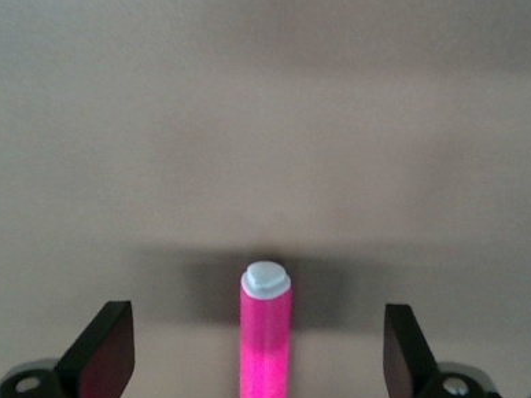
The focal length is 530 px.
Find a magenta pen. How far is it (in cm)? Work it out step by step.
Position in the image: (265, 284)
Edges: (240, 360), (286, 360)
Apparent size = 286 - 240 = 46 px
Actual size: about 1.5 cm
Distance from the camera = focal length * actual size / apparent size = 530 * 1.5 / 46 = 17.3 cm
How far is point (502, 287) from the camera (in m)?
0.163
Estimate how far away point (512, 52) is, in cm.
14.1
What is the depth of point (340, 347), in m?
0.174
